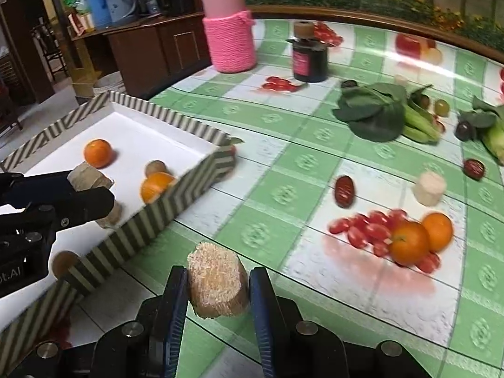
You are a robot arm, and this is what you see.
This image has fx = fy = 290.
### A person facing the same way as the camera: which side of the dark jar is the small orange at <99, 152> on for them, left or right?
left

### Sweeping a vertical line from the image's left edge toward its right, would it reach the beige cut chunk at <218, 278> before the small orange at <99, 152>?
no

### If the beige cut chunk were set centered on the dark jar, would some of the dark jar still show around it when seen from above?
yes

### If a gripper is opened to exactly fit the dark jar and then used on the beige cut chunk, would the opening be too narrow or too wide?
too wide

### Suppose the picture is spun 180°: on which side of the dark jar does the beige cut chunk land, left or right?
right

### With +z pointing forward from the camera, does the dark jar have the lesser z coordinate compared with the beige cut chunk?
no

